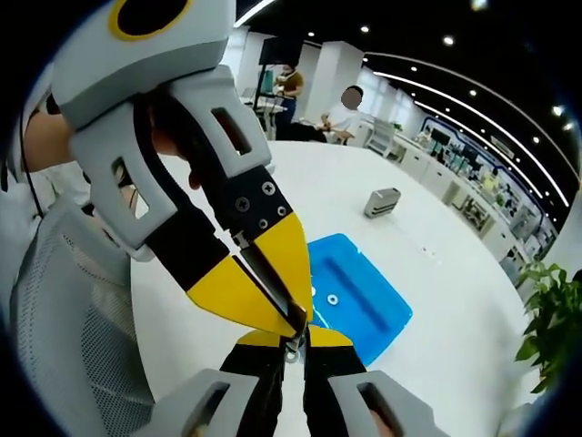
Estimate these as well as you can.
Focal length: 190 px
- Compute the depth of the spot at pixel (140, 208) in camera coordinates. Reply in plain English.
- I'd say 0.31 meters.
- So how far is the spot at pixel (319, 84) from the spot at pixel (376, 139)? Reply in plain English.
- ~1.66 meters
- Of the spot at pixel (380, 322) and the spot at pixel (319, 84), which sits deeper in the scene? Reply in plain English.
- Probably the spot at pixel (319, 84).
